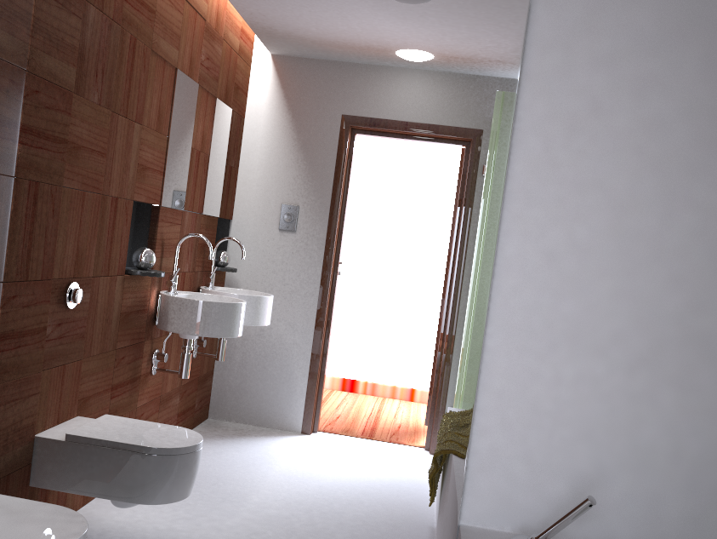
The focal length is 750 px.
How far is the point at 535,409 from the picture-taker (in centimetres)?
212

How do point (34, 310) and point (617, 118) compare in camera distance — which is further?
point (34, 310)

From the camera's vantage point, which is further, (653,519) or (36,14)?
(36,14)

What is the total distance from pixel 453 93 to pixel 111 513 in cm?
158

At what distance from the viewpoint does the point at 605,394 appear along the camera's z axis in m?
2.10

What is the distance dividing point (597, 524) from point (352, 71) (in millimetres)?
1440

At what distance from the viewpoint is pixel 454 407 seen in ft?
6.96

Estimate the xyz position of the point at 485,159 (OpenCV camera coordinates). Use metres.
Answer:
(0.35, -0.30, 2.11)

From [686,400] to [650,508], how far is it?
316 mm

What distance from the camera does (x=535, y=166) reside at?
2113mm

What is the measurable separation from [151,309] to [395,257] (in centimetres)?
73

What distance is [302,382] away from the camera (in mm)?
2163

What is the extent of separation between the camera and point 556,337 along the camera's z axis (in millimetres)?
2112

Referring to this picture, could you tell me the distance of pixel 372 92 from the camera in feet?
7.00

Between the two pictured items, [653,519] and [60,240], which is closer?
[653,519]

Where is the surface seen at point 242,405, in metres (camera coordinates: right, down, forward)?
(-0.34, 0.40, 2.18)

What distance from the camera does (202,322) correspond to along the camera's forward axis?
219 centimetres

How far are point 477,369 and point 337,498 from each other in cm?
55

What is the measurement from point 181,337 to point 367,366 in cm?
55

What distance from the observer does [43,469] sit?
2.25 metres

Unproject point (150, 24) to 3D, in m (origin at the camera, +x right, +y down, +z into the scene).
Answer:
(-0.61, -0.71, 2.20)
